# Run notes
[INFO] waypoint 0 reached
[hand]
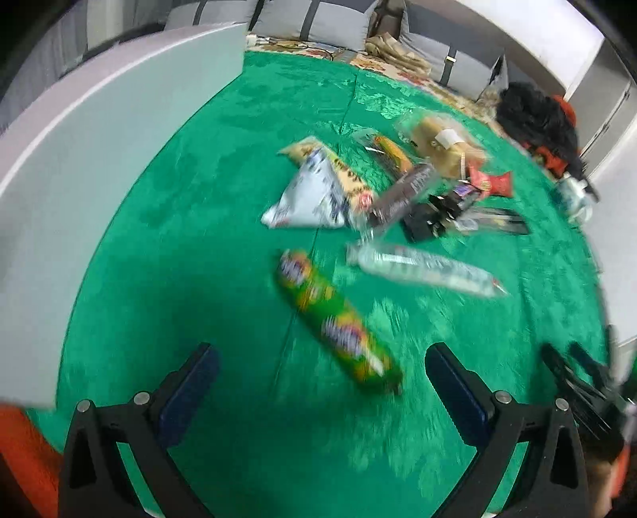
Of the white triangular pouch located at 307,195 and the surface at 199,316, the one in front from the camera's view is the surface at 199,316.
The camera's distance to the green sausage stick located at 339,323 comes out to 12.3 cm.
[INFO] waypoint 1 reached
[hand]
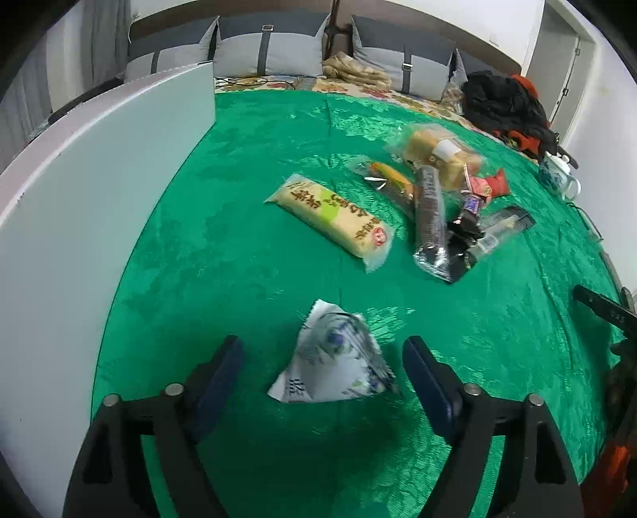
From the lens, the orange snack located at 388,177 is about 19.9 cm away.
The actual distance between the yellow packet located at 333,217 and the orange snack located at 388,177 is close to 8.0 cm.
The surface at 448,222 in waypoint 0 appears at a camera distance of 19.0 cm.
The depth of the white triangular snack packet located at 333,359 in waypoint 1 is 9.4 cm.
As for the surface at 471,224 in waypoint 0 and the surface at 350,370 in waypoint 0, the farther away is the surface at 471,224 in waypoint 0.
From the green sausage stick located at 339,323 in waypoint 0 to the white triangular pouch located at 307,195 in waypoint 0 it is 8.1 cm.
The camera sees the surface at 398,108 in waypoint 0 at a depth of 32.0 cm.
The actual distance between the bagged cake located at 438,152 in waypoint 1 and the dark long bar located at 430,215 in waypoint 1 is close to 8.9 cm.
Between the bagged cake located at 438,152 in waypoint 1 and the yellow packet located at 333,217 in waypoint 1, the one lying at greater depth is the bagged cake.
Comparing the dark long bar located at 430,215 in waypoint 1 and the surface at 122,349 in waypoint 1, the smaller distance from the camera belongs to the surface at 122,349 in waypoint 1.
